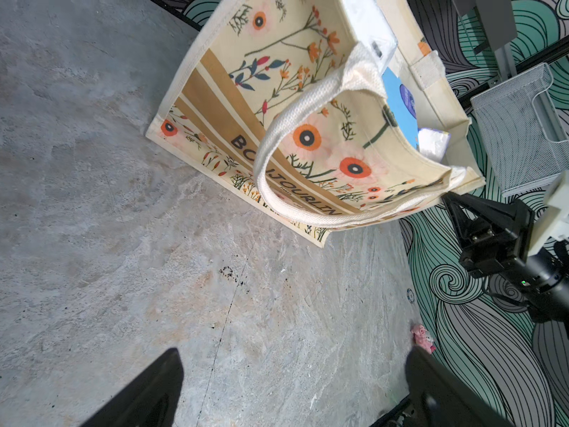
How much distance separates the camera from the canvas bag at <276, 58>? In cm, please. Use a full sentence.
From where the picture was taken, the canvas bag at <276, 58> is about 19.5 cm away.
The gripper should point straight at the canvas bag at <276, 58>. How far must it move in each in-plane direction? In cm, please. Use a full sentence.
In the wrist camera view, aligning the jaws with the canvas bag at <276, 58> takes a move of 1.5 cm left and 10.9 cm up.
